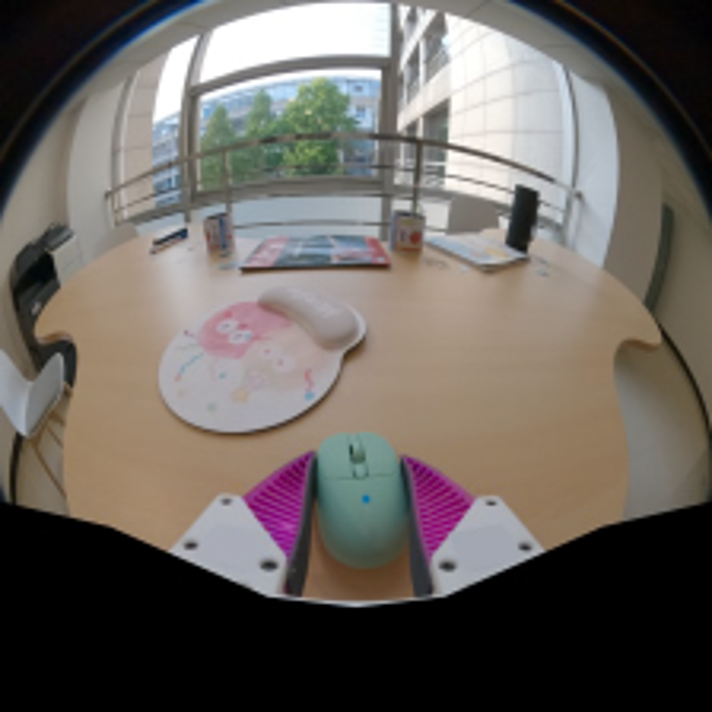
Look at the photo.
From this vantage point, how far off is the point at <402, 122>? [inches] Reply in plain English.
The point at <402, 122> lies at roughly 52.9 inches from the camera.
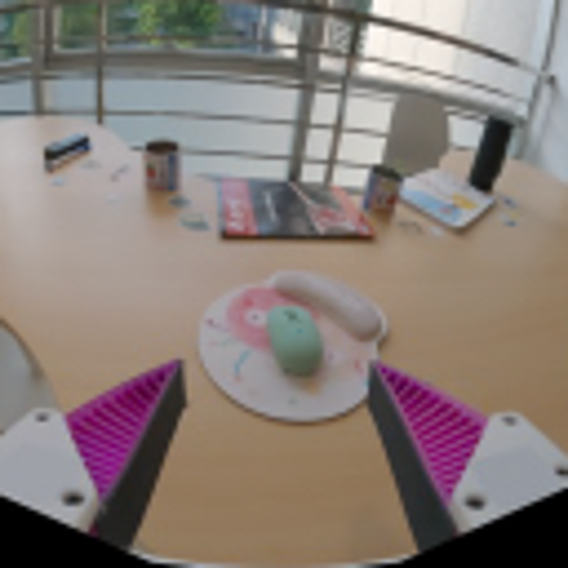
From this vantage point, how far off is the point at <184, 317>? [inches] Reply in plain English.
The point at <184, 317> lies at roughly 19.4 inches from the camera.
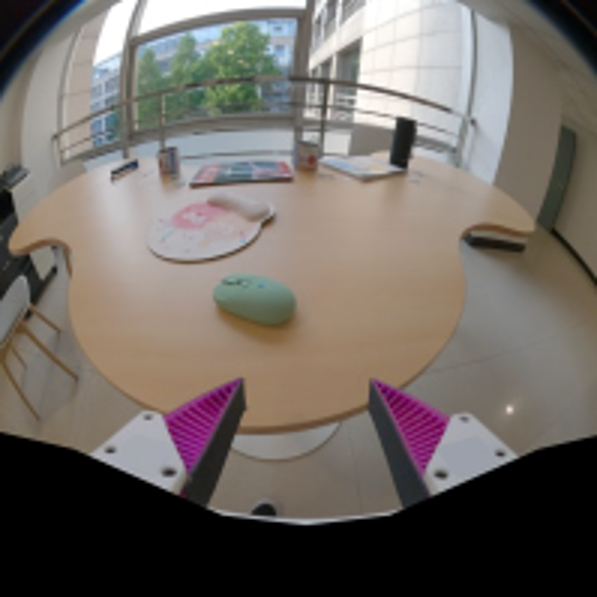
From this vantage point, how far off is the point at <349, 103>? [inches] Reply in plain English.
The point at <349, 103> lies at roughly 63.9 inches from the camera.
